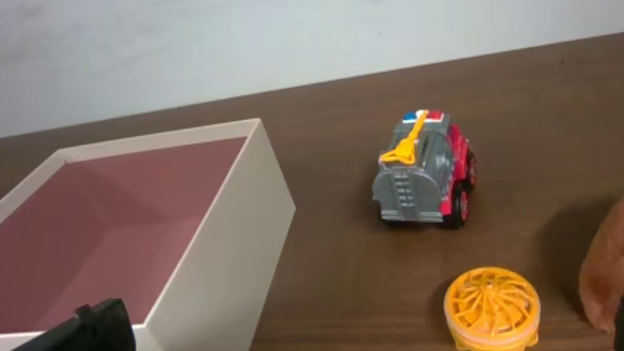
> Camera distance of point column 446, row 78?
~55.3 cm
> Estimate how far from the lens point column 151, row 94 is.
~70.7 cm
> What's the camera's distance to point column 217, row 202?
~29.7 cm
